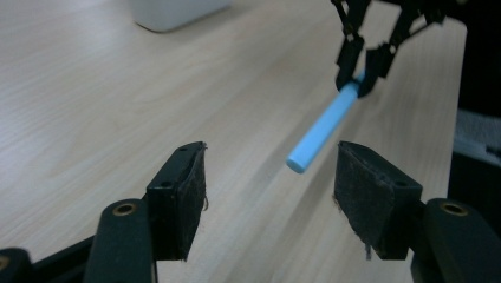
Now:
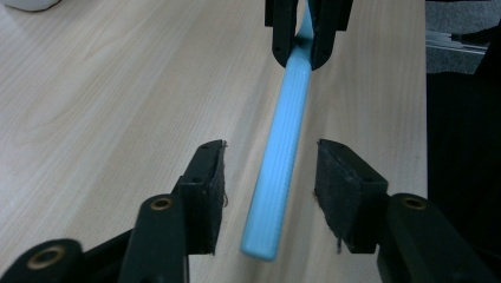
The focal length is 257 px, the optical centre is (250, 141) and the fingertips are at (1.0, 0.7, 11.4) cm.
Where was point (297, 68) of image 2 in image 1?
[347, 94]
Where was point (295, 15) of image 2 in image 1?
[356, 62]
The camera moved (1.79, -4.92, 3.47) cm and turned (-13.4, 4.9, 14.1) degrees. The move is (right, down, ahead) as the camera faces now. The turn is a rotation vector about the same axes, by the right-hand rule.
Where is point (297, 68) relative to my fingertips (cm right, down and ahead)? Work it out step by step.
Same point in image 1: (347, 94)
Lens distortion: small
With the camera's turn undone = (347, 94) rotated by (13.4, -4.9, -14.1) degrees = (307, 9)
Shift in y = 9 - 68 = -59 px
Pixels from centre = 9 - 141 = -132 px
Depth = (focal length · move down - pixels from centre · move ahead) / shift = (257 · (-4.92) - (-132) · 3.47) / (-59) = (-1264.44 - (-458.04)) / (-59) = -806.4 / (-59) = 13.7 cm
Right of the camera = (x - centre x) · depth / focal length = (297 - 250) · 13.7 / 257 = 2.5 cm
Down from the camera = (y - centre y) · depth / focal length = (68 - 141) · 13.7 / 257 = -3.9 cm
From the fingertips = (right, down, depth) - fingertips = (2.5, -3.9, 13.7) - (1.0, 0.7, 11.4) = (1.5, -4.6, 2.3) cm
Would closing now pinch that exact spot? no
